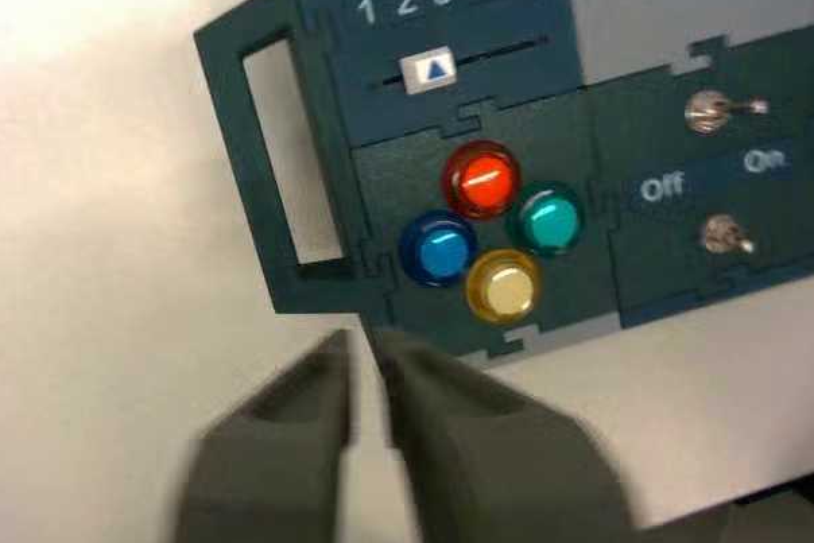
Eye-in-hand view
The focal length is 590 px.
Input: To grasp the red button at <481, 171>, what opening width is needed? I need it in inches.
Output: 1.2
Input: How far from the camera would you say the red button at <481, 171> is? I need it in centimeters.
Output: 23.5
